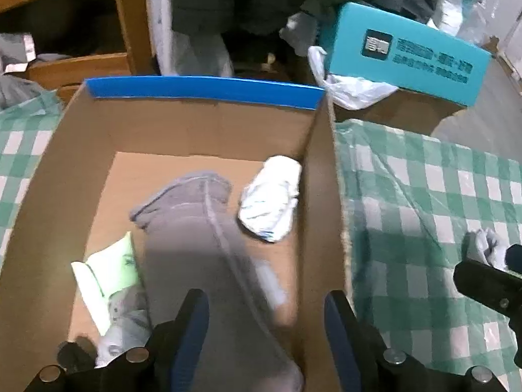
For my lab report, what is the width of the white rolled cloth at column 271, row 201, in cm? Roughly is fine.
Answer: 5 centimetres
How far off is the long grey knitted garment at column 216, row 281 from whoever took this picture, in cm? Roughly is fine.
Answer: 23 centimetres
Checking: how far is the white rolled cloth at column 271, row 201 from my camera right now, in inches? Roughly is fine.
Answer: 10 inches
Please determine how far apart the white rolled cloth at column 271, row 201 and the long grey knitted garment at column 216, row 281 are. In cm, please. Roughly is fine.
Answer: 8 centimetres
